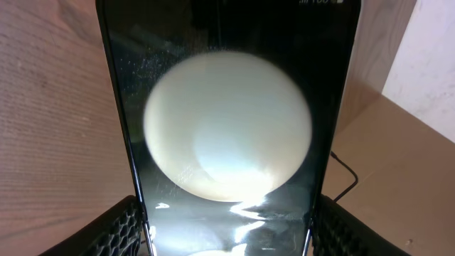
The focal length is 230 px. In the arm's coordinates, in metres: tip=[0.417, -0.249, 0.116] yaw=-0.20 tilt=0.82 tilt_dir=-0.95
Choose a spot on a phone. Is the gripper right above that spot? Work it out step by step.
Phone: at (297, 33)
Going straight down, the gripper lands at: (226, 210)
Offset right in the image: about 0.036 m
Offset up in the image: about 0.059 m
Image right, in the arm's axes = (cos(yaw), sin(yaw)) = (cos(-0.20), sin(-0.20)) = (0.980, -0.199)
Image up, in the arm's axes = (-sin(yaw), cos(yaw)) = (0.199, 0.980)
Move = offset right * image right + offset up * image up = 0.036 * (0.980, -0.199) + 0.059 * (0.199, 0.980) = (0.047, 0.051) m
Goal = tip + move = (0.417, -0.249) + (0.047, 0.051) = (0.464, -0.198) m
Length of the move = sqrt(0.047^2 + 0.051^2) = 0.069 m
Lined up (within 0.02 m)? 0.069 >= 0.02, so no
